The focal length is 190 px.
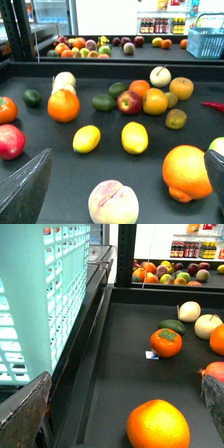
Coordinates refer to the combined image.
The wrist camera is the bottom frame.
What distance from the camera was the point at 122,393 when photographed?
1.505 feet

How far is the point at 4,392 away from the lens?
0.707 ft

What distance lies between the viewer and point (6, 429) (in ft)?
0.209

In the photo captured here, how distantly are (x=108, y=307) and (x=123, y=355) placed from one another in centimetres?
24.4

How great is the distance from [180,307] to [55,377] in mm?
757

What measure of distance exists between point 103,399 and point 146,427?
0.169 metres

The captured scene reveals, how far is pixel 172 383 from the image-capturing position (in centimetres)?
49.1

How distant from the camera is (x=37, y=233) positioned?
0.141m

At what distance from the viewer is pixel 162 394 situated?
1.500ft

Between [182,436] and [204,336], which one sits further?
[204,336]

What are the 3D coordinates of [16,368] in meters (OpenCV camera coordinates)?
(-0.104, 0.035, 0.203)

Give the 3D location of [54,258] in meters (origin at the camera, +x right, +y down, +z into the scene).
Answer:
(-0.059, -0.079, 0.195)

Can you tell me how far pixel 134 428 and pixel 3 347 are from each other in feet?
0.752

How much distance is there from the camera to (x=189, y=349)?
621 millimetres

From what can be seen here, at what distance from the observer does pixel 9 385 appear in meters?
0.213

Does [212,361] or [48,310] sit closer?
[48,310]

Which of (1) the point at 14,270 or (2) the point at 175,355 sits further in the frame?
(2) the point at 175,355

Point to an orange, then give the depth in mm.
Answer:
(158,425), 285 mm

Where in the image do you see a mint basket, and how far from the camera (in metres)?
[14,299], 0.155 metres
